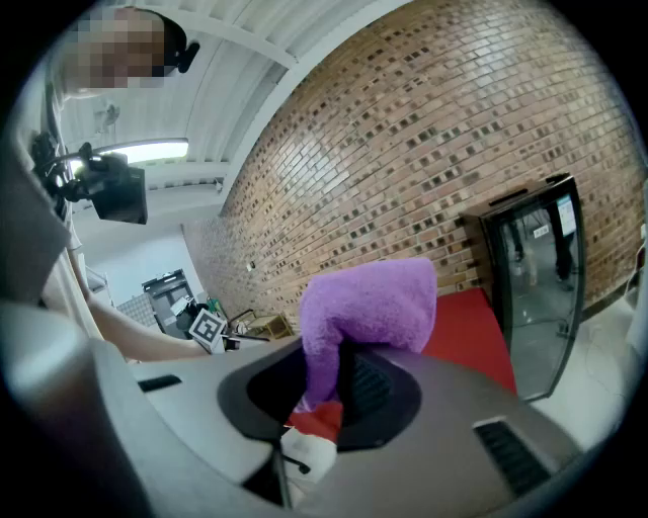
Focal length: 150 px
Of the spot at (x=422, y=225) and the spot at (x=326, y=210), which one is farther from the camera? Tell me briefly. The farther one is the spot at (x=326, y=210).
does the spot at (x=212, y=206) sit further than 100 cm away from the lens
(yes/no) Yes.
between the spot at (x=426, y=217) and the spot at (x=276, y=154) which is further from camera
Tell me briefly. Looks like the spot at (x=276, y=154).
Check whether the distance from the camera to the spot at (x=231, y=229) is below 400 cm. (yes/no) Yes.
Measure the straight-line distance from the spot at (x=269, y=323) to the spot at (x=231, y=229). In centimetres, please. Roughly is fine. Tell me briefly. Close to 150 cm.
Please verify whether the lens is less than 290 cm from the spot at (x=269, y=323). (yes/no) Yes.
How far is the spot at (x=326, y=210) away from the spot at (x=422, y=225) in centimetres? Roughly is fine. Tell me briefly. They're about 65 cm apart.
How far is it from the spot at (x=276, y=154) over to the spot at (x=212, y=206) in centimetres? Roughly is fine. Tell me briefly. Straight line: 152 cm.
